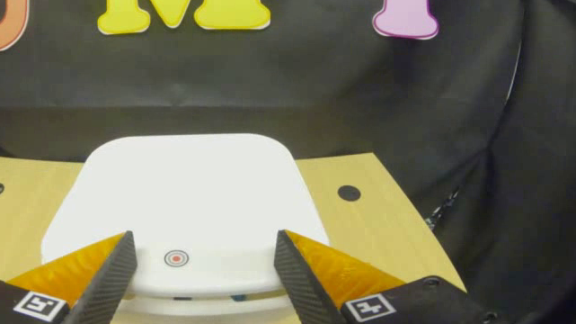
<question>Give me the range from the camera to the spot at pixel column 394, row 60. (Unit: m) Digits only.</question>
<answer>0.581</answer>
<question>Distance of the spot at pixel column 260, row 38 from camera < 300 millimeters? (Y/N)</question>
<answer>N</answer>
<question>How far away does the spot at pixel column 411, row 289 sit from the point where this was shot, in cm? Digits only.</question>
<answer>8.7</answer>
